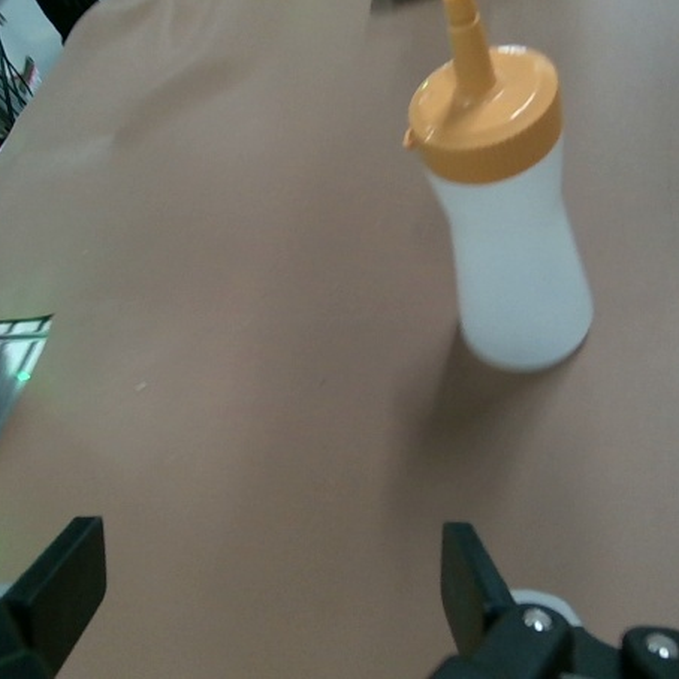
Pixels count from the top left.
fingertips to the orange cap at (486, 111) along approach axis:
5 cm
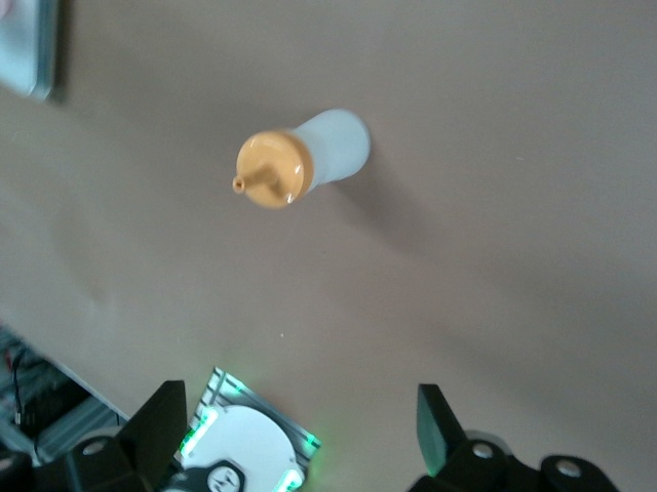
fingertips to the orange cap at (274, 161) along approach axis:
12 cm
